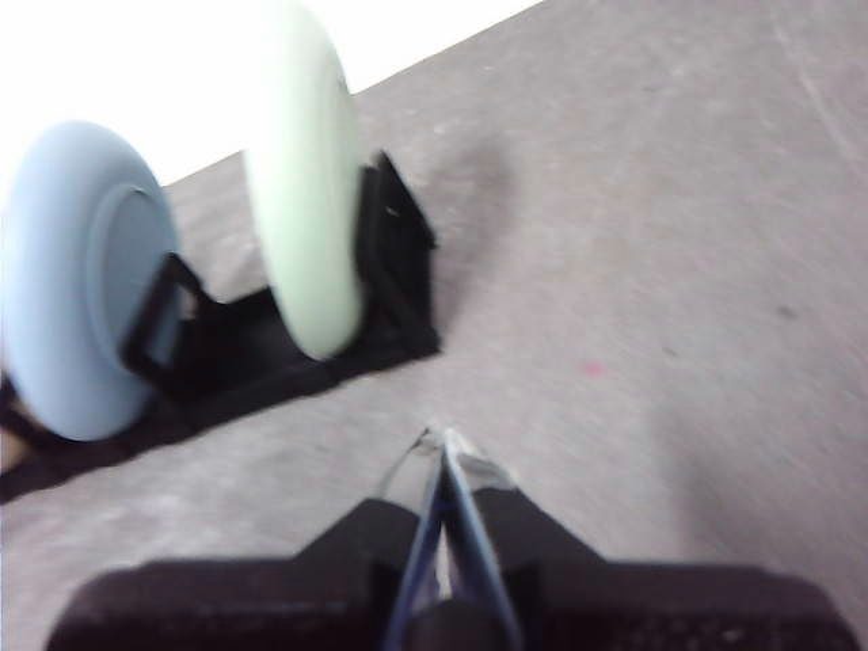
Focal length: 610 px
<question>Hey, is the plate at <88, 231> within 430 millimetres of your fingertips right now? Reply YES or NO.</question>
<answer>YES</answer>
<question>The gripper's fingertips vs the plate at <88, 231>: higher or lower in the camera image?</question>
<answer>lower</answer>
